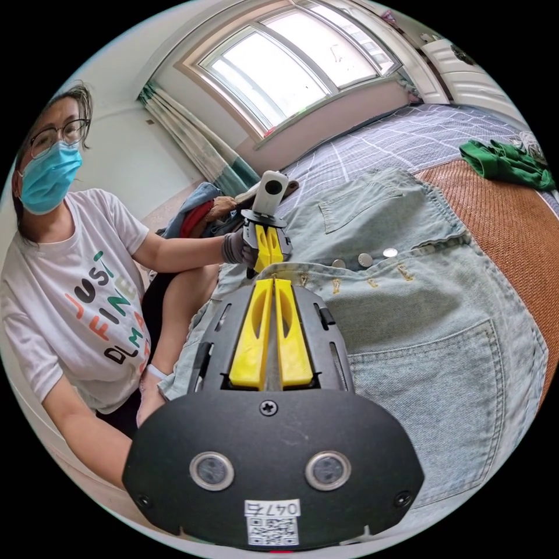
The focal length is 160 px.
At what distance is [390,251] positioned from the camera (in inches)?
9.49

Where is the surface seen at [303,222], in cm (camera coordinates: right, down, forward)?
(7.0, -19.4, 48.6)

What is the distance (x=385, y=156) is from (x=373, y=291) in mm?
737

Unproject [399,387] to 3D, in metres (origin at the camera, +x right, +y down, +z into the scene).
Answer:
(0.132, 0.114, 0.134)

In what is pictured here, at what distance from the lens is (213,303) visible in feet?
1.806

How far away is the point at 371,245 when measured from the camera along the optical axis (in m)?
0.277

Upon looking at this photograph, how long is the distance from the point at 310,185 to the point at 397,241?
713 millimetres

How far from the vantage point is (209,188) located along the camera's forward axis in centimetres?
76.9

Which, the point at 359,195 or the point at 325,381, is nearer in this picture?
the point at 325,381

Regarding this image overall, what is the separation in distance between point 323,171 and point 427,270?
0.955 meters

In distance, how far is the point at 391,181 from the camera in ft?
1.083

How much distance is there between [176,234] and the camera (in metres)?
0.786

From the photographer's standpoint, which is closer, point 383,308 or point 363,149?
point 383,308

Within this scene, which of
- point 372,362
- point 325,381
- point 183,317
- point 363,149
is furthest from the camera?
point 363,149

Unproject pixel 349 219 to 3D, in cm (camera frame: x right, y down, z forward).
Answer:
(16.3, -15.3, 35.1)

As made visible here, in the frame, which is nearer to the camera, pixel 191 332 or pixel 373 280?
pixel 373 280

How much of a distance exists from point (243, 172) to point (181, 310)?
7.465 ft

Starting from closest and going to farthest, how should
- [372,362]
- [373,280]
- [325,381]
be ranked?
[325,381] → [372,362] → [373,280]

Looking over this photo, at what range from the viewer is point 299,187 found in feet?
2.954

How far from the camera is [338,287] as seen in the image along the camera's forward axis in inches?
9.54

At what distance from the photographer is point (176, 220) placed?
0.747 m

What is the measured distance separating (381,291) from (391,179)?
0.359 metres

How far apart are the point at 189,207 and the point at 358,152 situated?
1048 millimetres
